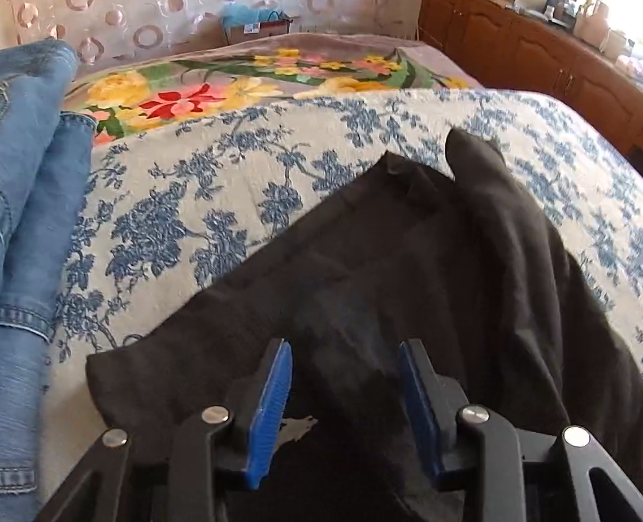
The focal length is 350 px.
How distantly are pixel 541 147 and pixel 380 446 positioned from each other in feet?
0.936

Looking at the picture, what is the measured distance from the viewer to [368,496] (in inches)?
4.00

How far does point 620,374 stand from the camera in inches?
4.48

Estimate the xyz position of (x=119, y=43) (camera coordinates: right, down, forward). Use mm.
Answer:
(-1074, -1112, 1314)

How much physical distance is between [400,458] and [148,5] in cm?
196.8

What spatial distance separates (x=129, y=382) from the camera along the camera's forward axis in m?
0.118

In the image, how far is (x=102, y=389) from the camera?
0.364ft

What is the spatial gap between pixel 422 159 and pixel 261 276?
0.140 m

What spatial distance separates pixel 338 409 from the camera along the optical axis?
0.397ft

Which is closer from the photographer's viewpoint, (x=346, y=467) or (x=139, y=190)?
(x=346, y=467)

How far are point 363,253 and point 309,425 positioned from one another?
0.085 metres

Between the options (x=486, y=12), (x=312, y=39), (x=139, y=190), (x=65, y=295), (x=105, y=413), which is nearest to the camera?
(x=105, y=413)

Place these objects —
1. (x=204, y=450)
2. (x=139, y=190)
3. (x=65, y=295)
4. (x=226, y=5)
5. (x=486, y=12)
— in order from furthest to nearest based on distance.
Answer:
(x=226, y=5), (x=486, y=12), (x=139, y=190), (x=65, y=295), (x=204, y=450)

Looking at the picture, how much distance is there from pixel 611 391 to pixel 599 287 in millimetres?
82

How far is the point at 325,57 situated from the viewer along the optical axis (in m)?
1.001

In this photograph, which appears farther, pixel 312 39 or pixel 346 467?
pixel 312 39

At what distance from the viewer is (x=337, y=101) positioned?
265 millimetres

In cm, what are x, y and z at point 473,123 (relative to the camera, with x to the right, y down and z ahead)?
(13.1, -12.0, 26.6)

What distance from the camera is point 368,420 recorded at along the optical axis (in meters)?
0.117

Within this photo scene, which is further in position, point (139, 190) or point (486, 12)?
point (486, 12)

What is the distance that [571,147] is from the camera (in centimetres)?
26.6

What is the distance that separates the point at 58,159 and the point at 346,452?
218 mm

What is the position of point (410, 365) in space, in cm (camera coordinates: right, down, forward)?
(2.5, 3.0, 9.6)
